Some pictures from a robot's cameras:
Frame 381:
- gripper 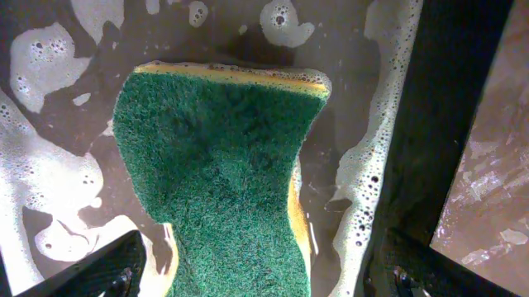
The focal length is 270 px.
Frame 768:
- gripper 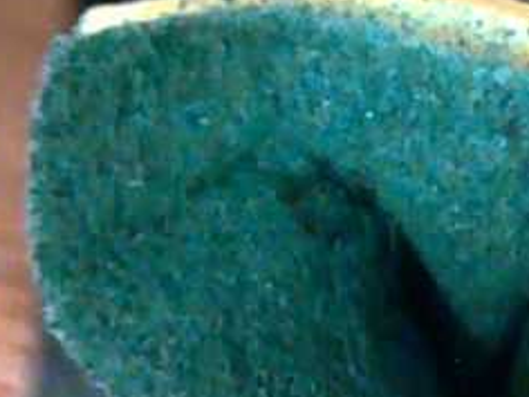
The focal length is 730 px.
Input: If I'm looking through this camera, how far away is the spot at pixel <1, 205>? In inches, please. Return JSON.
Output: {"value_in": 10.6}
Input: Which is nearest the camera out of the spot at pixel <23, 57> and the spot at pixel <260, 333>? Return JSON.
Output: {"value": "spot at pixel <260, 333>"}
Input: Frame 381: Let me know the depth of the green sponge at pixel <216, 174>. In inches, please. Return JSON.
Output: {"value_in": 3.7}
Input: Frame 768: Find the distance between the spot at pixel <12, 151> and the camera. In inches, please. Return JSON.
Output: {"value_in": 10.6}
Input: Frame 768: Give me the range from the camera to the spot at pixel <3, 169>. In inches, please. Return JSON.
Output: {"value_in": 10.7}
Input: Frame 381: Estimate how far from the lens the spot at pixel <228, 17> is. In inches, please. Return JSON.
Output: {"value_in": 4.0}
